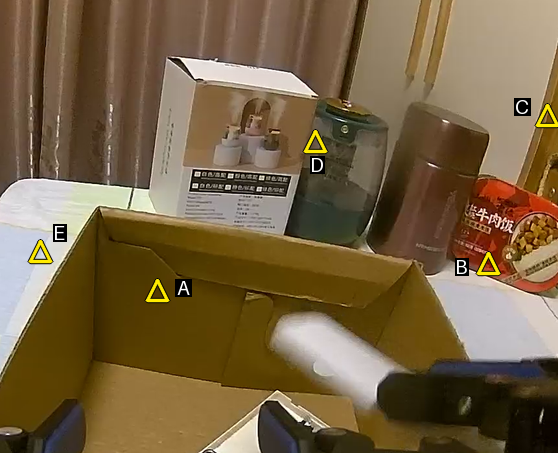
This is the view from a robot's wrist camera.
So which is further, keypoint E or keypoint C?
keypoint C
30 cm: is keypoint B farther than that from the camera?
yes
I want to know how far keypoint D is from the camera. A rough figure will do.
52 cm
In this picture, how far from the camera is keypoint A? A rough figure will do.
31 cm
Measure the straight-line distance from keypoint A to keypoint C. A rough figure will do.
69 cm
